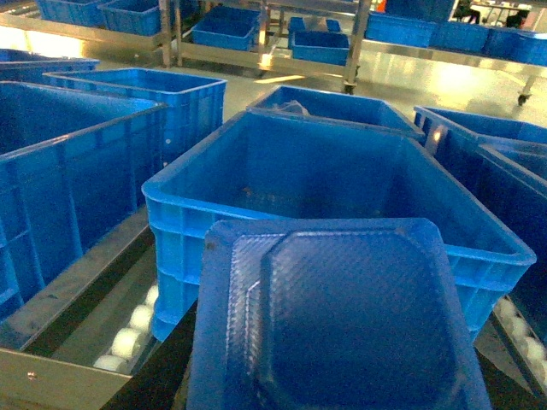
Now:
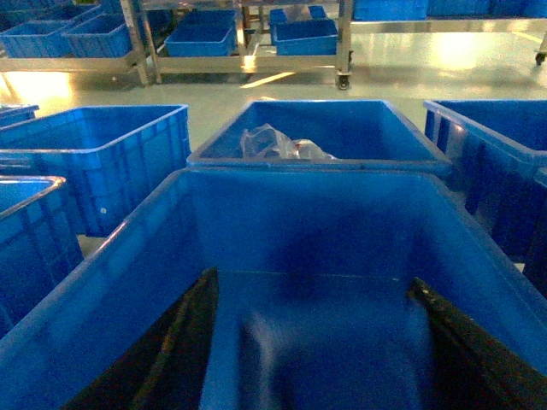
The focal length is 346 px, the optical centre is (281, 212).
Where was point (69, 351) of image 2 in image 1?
[206, 173]
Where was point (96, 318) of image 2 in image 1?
[213, 166]
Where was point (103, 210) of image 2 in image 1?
[168, 141]
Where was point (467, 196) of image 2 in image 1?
hidden
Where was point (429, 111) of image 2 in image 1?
[417, 113]
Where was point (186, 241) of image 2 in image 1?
[241, 159]
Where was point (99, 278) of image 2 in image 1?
[217, 145]
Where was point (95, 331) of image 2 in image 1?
[212, 173]
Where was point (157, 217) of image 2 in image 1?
[235, 131]
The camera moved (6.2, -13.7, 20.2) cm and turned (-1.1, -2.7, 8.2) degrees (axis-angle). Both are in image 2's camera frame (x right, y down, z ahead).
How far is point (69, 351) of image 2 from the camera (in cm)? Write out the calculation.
In image 1: (206, 173)
Lens distortion: small
With the camera's turn undone = (206, 173) rotated by (1.1, 2.7, -8.2) degrees = (218, 177)
Parallax in y = 177 - 351 = -174 px
Pixels from centre = 177 - 212 = -35 px
Depth = (focal length * move down - pixels from centre * move ahead) / parallax = (346 * (-13.7) - (-35) * 20.2) / (-174) = (-4740.2 - (-707)) / (-174) = -4033.2 / (-174) = 23.2 cm
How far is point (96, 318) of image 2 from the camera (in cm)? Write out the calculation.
In image 1: (213, 166)
Lens distortion: small
With the camera's turn undone = (213, 166) rotated by (1.1, 2.7, -8.2) degrees = (223, 169)
Parallax in y = 169 - 318 = -149 px
Pixels from centre = 169 - 212 = -43 px
Depth = (focal length * move down - pixels from centre * move ahead) / parallax = (346 * (-13.7) - (-43) * 20.2) / (-149) = (-4740.2 - (-868.6)) / (-149) = -3871.6 / (-149) = 26.0 cm
